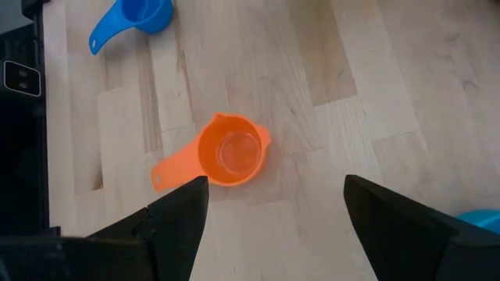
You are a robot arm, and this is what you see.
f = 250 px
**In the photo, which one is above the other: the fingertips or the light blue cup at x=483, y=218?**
The fingertips appear above the light blue cup at x=483, y=218 in the photo.

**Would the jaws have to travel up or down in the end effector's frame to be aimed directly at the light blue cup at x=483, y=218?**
In gripper coordinates, the vertical direction toward the light blue cup at x=483, y=218 is down.

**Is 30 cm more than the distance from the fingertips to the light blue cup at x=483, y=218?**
Yes.

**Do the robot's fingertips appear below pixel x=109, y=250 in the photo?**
No.

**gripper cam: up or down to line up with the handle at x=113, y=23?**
Shift up, then it points at the handle at x=113, y=23.

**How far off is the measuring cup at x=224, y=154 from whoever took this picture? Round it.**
I'd estimate 29 cm.

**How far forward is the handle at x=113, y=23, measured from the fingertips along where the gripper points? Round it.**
Something like 26 cm.

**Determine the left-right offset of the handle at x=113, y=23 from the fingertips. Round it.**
About 19 cm to the left.

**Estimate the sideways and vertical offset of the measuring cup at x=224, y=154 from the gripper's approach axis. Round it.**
To center the measuring cup at x=224, y=154 on the tool axis, the gripper moves 4 cm to the left and 6 cm down.

